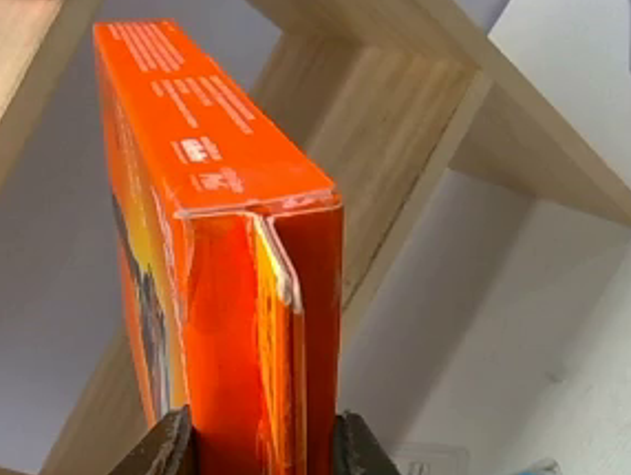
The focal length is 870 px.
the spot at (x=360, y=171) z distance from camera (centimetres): 52
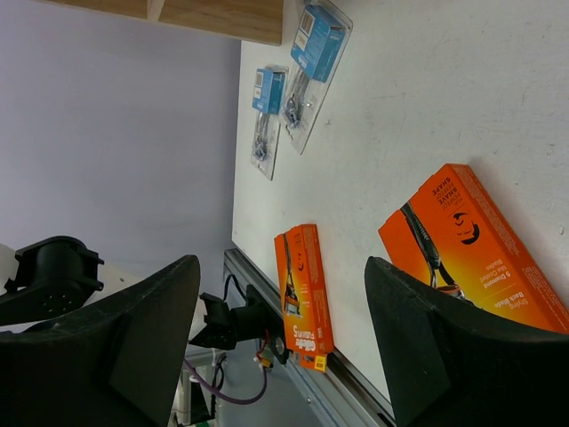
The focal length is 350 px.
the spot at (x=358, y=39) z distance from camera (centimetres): 40
